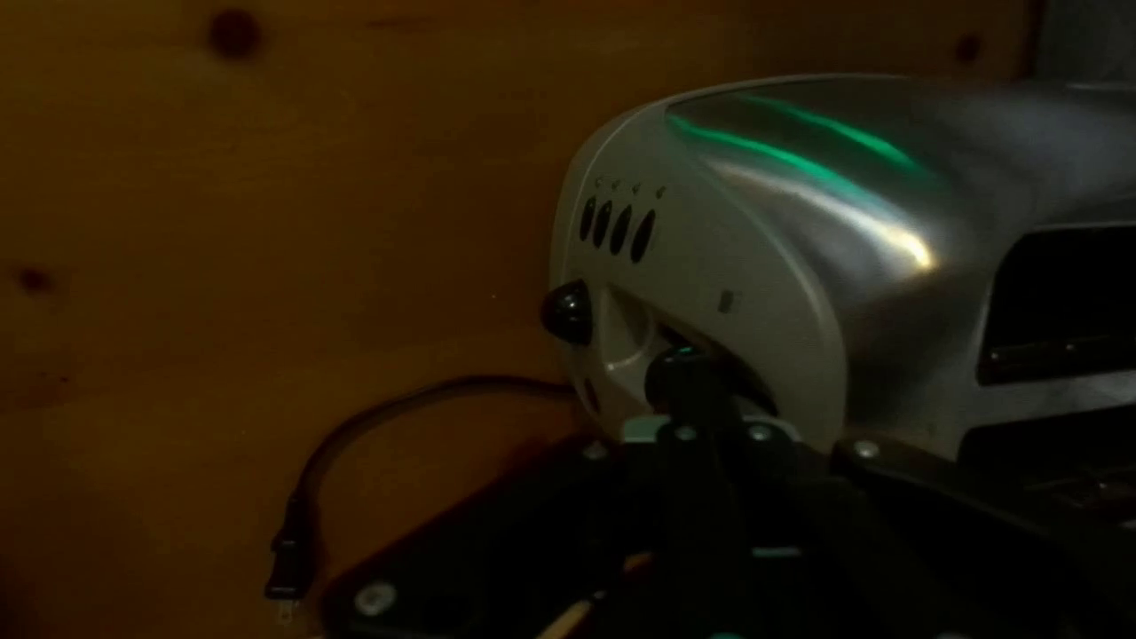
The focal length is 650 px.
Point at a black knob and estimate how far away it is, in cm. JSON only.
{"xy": [568, 312], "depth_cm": 24.5}
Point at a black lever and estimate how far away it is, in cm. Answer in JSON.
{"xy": [665, 377], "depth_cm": 15.8}
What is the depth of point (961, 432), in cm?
16.6
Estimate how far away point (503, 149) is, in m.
0.289
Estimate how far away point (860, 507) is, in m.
0.097
